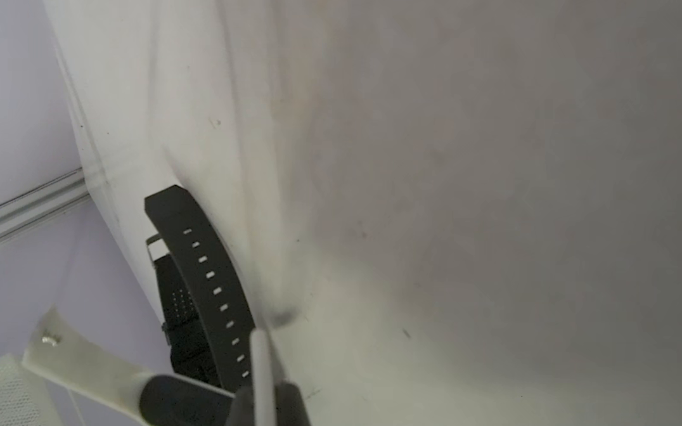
Prompt: Measure how far the point at (622, 255) and the point at (377, 233) are from each other. (in mm) Tell me briefly.
Response: About 45 mm apart.

Prompt: I need to know if the point at (193, 71) is closer than 70 mm to the camera.
Response: no

Prompt: what depth is the point at (212, 310) at
(in mm) Tell me briefly.
Response: Its depth is about 173 mm.

Prompt: Guess how far the point at (454, 298) is from the lens. (in mm) Tell me briefly.
Response: 90 mm.

Prompt: I'd like to know which is nearer the camera: the point at (622, 255) or the point at (208, 236). Tell me briefly.
Response: The point at (622, 255), it seems.

